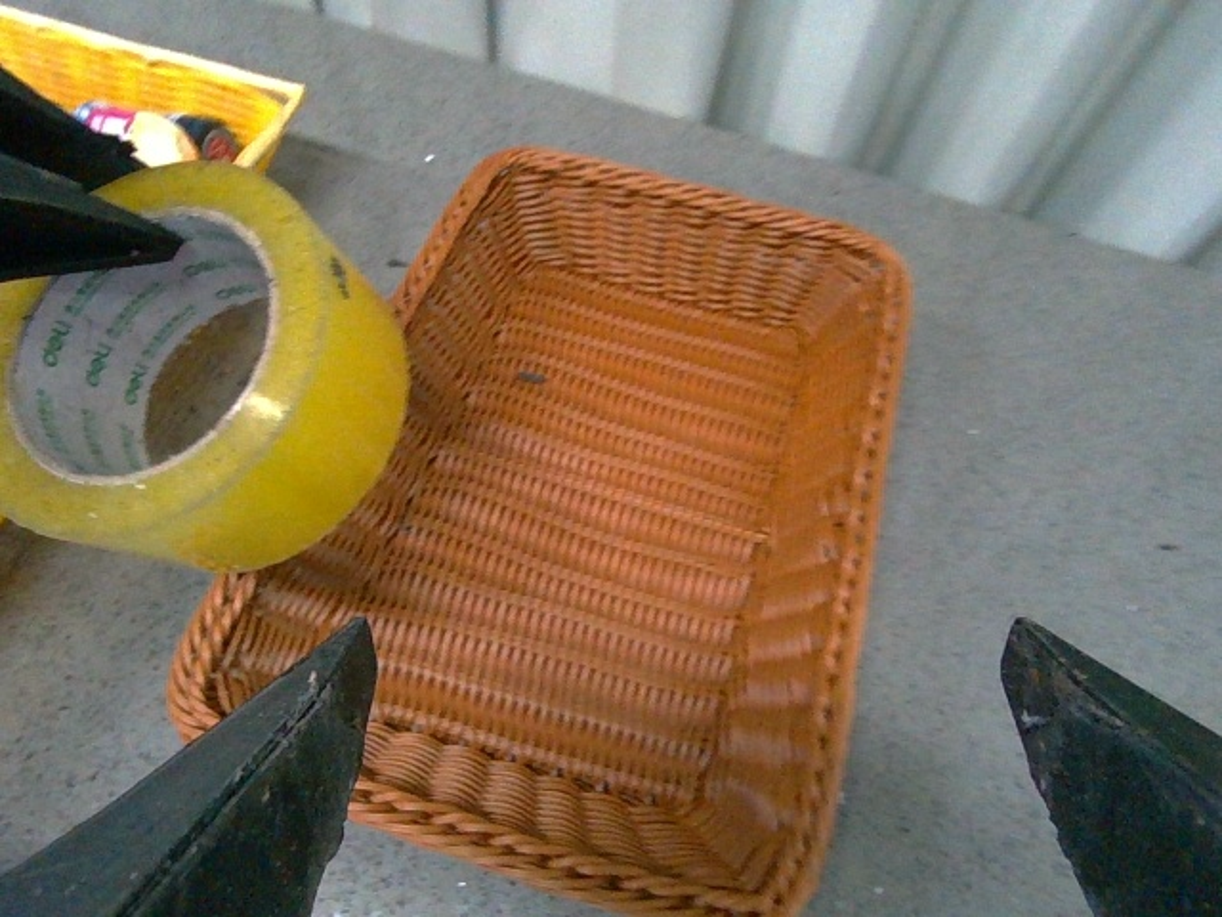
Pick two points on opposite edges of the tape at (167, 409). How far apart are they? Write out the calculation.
Actual span ≈ 11.3 cm
Edges: (204, 163), (204, 566)
Apparent span = 566 − 163 = 403 px
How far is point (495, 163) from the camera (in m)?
0.417
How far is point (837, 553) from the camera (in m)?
0.321
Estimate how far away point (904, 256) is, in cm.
50.9
